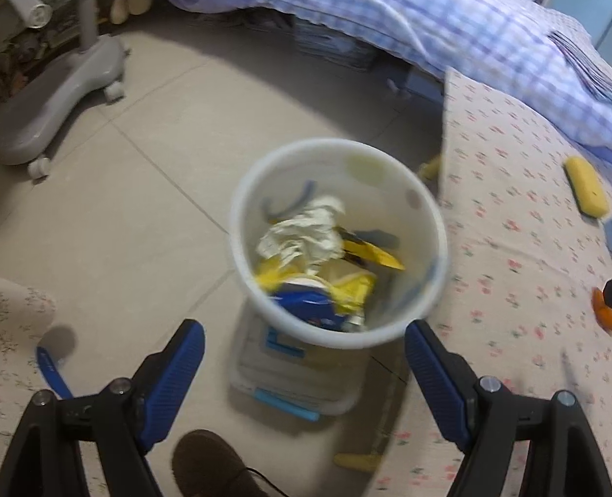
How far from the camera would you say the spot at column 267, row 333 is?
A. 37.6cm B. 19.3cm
A. 37.6cm
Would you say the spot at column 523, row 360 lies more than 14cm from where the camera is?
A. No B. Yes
B. Yes
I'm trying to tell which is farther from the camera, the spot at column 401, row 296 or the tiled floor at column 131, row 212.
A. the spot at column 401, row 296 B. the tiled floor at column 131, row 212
B. the tiled floor at column 131, row 212
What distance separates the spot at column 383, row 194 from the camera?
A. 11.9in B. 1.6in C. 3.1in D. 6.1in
A. 11.9in
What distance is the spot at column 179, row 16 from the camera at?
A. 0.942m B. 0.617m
A. 0.942m
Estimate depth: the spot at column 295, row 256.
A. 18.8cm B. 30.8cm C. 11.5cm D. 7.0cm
B. 30.8cm
